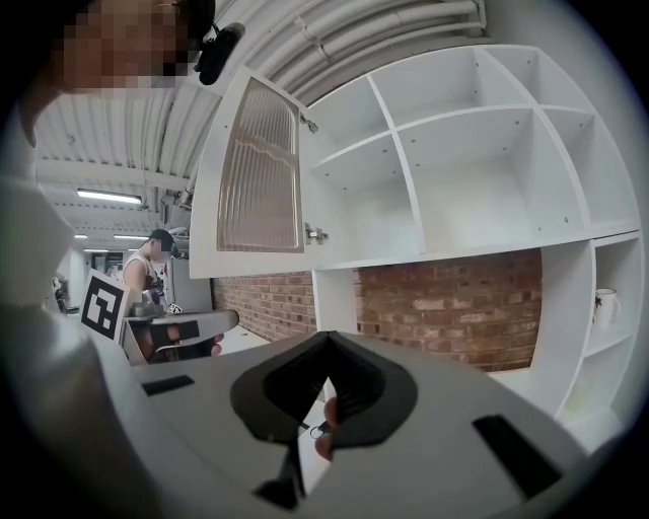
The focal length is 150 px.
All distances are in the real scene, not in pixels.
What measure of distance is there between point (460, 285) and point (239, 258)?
2.234 feet

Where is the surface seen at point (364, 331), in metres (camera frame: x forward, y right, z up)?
(0.661, 0.173, -0.351)

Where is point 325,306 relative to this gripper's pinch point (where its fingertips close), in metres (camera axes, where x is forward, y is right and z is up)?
(0.341, 0.000, -0.097)

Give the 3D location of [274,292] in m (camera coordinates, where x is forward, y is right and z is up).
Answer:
(1.042, -0.378, -0.255)

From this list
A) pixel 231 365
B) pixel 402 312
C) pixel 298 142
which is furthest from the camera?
pixel 402 312

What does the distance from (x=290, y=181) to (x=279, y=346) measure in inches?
15.87

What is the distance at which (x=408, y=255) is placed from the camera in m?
0.280

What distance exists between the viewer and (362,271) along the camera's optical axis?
66.6cm

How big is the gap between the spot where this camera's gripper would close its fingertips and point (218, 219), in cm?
25.7

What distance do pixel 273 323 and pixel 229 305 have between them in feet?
2.813

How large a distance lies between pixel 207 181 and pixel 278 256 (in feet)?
0.678

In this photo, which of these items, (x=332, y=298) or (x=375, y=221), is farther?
(x=375, y=221)

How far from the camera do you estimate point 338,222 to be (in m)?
0.550

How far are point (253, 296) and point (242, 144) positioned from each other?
1203 mm

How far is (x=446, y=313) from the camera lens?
0.473 m

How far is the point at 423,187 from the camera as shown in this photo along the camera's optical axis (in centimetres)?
47.6

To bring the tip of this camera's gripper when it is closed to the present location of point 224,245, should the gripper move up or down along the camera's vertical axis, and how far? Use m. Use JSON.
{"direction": "up", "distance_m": 0.072}

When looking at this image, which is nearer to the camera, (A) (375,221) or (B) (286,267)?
(B) (286,267)

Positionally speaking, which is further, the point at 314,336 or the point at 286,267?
the point at 286,267

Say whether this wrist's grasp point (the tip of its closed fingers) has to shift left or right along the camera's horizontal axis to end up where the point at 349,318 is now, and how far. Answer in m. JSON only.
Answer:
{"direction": "right", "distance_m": 0.092}

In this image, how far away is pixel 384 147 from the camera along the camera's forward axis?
0.355 m

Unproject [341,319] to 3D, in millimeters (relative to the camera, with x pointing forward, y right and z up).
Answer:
(515, 49, -223)

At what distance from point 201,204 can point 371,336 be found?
2.468 ft

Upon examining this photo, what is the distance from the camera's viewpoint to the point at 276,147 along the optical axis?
35.1cm

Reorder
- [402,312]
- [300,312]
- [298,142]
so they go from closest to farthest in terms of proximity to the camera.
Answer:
[298,142] → [402,312] → [300,312]

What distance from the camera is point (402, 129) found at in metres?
0.292

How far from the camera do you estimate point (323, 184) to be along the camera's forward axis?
19.93 inches
